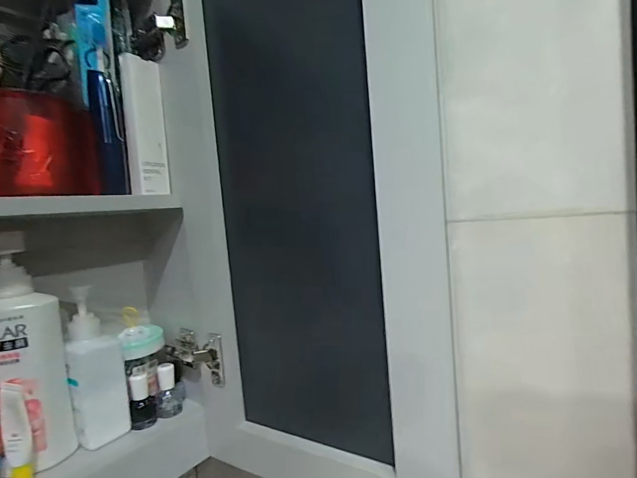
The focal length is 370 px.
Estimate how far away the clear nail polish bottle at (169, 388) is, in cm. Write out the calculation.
Opposite edges: (169, 362), (170, 418)
True size ~ 6.9 cm
Size in pixels = sqrt((170 - 169)**2 + (418 - 362)**2) = 56 px
Depth = focal length * true size / size in pixels = 370 * 6.9 / 56 = 45.6 cm
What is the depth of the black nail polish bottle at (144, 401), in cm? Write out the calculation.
Opposite edges: (140, 371), (144, 429)
True size ~ 6.8 cm
Size in pixels = sqrt((144 - 140)**2 + (429 - 371)**2) = 58 px
Depth = focal length * true size / size in pixels = 370 * 6.8 / 58 = 43.4 cm
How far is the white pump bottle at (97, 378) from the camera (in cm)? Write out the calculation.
Opposite edges: (82, 286), (105, 445)
True size ~ 18.0 cm
Size in pixels = sqrt((105 - 82)**2 + (445 - 286)**2) = 161 px
Depth = focal length * true size / size in pixels = 370 * 18.0 / 161 = 41.4 cm
